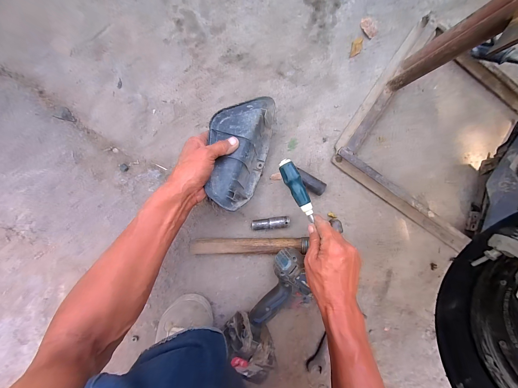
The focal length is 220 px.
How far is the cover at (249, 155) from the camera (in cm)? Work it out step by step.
Endpoints: (249, 100), (232, 211)
True size: about 20.4 cm
Size in the image = sqrt((249 - 232)^2 + (211 - 100)^2) = 112 px
Depth = focal length * true size / size in the image = 220 * 20.4 / 112 = 40.1 cm
